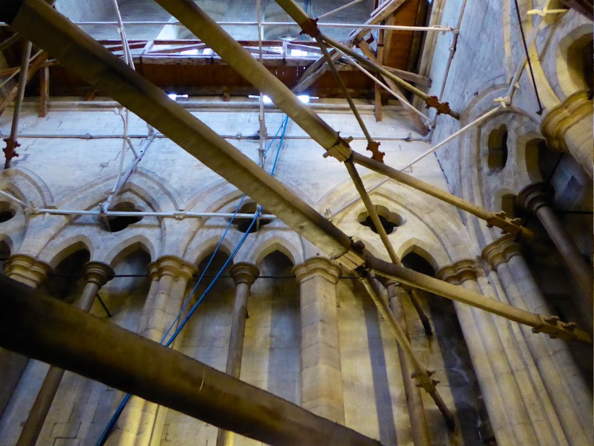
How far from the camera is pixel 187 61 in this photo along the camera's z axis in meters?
9.23

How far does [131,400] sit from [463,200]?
406 cm

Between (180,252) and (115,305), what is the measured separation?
4.27ft

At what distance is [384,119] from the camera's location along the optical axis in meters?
8.92

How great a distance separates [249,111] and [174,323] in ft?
16.5

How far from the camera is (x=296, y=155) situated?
7.93m

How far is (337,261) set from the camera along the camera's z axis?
151 inches

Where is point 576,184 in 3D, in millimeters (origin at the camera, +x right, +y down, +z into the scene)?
(3373, -459, 5629)

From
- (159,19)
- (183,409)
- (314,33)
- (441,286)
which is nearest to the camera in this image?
(183,409)

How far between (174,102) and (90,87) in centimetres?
781

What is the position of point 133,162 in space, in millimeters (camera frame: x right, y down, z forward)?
(-2706, -1001, 7695)

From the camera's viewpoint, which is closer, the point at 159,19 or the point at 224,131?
the point at 224,131

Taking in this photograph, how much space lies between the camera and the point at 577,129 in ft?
13.3

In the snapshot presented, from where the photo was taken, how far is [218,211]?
7020 mm

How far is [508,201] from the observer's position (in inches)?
235

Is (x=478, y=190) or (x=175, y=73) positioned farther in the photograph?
(x=175, y=73)

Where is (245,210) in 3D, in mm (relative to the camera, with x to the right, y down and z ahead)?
(-801, -195, 7273)

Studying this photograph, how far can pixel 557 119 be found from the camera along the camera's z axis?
424 centimetres

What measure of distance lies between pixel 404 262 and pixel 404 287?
62.0 inches

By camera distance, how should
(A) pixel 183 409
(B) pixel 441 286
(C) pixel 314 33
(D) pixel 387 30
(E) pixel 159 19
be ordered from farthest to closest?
(E) pixel 159 19, (D) pixel 387 30, (C) pixel 314 33, (B) pixel 441 286, (A) pixel 183 409

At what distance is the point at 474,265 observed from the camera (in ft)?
19.0

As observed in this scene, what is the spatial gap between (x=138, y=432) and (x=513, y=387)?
12.2ft

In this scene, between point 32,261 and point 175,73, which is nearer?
point 32,261
